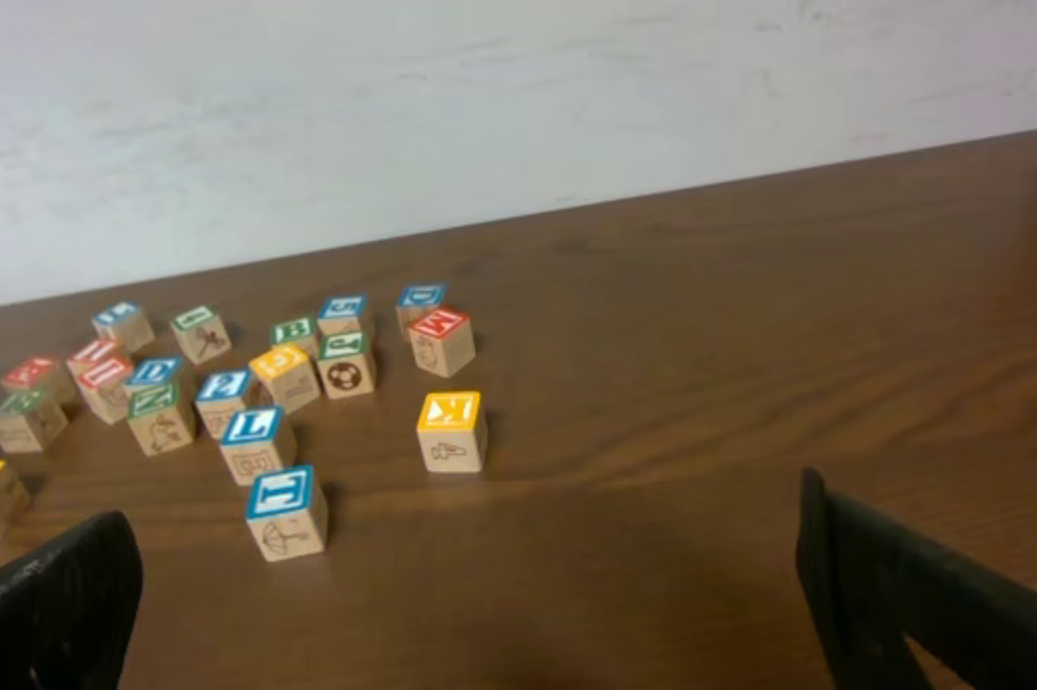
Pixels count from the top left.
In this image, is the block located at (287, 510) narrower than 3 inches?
yes
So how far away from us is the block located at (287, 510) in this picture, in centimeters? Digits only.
29.8
